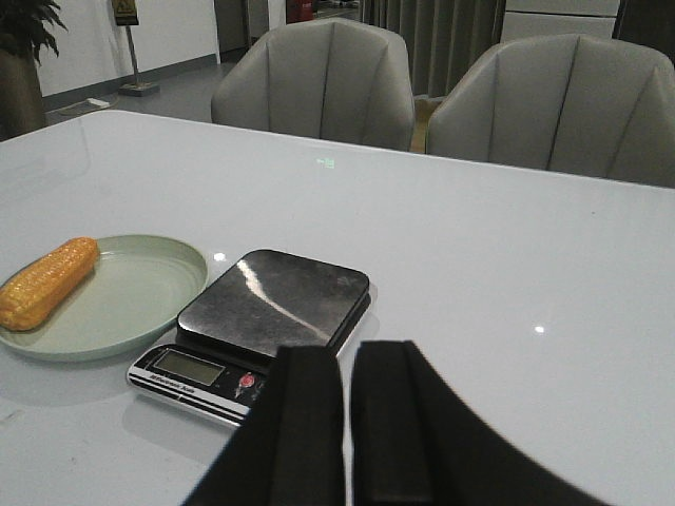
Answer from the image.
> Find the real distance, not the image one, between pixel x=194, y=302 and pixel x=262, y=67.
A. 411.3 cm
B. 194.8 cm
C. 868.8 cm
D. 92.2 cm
D.
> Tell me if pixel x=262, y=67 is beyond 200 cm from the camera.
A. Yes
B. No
B.
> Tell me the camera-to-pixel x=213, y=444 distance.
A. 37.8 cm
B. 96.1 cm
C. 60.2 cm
A.
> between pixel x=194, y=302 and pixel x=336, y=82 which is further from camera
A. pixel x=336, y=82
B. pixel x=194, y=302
A.
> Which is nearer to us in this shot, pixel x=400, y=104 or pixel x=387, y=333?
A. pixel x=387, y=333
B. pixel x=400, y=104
A.
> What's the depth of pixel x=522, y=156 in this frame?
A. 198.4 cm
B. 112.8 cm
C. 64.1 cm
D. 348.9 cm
B.
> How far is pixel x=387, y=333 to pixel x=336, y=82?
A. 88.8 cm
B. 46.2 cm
A.
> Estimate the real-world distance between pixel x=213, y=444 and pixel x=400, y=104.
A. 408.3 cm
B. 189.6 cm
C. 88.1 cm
C.
